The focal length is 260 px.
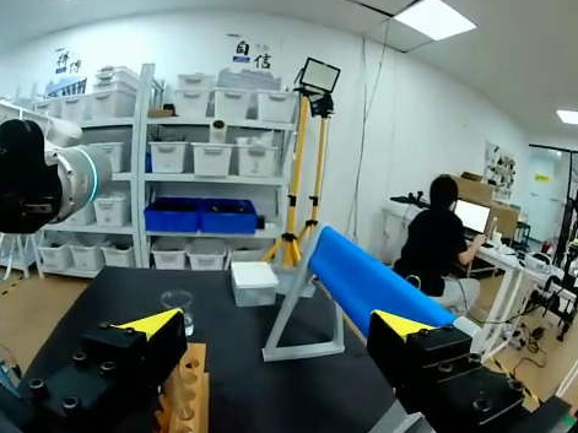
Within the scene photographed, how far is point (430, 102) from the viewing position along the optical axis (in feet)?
8.90

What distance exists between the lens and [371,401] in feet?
1.10

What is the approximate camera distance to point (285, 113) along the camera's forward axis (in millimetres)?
1831

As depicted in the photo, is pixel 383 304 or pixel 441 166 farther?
pixel 441 166

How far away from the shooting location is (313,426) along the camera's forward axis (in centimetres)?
29.0

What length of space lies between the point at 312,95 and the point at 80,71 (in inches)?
92.10

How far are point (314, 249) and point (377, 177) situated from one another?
2575mm

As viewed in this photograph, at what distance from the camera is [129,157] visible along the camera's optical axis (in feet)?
5.92

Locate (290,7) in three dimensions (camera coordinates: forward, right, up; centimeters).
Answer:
(189.1, 3.6, 200.3)

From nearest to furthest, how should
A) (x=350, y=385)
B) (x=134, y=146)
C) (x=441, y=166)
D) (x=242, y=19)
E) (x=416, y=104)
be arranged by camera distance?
1. (x=350, y=385)
2. (x=134, y=146)
3. (x=242, y=19)
4. (x=416, y=104)
5. (x=441, y=166)

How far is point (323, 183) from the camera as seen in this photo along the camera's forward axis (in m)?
2.58

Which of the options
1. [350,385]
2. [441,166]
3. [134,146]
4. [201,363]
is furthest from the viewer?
[441,166]

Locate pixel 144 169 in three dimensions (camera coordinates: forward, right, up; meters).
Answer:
(1.653, -1.047, 0.346)

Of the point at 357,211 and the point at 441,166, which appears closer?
the point at 357,211

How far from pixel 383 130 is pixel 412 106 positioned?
0.58 meters

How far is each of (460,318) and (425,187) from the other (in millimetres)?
3261

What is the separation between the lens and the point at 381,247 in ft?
9.71

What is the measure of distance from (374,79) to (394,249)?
2025 mm

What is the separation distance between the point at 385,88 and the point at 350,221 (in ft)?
5.16

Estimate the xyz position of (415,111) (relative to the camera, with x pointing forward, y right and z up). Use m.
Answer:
(2.684, 1.535, 1.278)

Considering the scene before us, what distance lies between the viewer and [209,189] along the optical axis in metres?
2.35

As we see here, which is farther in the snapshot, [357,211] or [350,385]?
[357,211]

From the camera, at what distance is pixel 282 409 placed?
1.056 ft
